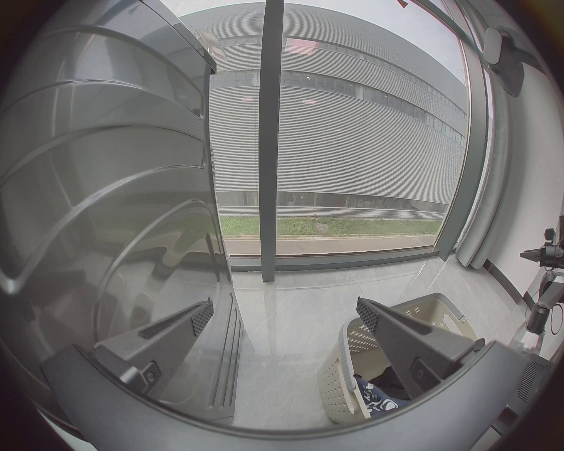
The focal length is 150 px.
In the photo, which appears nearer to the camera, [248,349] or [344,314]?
[248,349]

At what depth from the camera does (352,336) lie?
1.043ft

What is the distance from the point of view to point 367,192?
77.2cm

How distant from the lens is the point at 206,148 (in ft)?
0.794

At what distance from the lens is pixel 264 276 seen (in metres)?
0.781

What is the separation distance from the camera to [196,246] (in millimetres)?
225

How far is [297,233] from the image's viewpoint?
2.843 ft

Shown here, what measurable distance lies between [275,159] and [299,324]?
2.212 ft

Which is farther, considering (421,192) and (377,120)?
(421,192)

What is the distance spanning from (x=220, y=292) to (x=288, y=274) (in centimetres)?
57.9

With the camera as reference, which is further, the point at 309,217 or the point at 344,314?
the point at 309,217

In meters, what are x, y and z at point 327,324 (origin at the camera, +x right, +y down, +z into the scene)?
(0.201, 0.437, 0.581)

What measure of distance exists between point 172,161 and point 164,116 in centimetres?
5.4

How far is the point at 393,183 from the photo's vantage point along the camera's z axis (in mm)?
753

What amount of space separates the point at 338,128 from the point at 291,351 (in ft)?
3.183

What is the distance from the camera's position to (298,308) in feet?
2.170

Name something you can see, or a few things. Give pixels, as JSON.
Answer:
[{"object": "basket", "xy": [340, 375]}, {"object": "machine", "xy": [118, 176]}]

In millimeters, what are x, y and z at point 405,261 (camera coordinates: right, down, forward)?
(933, 276, 941)
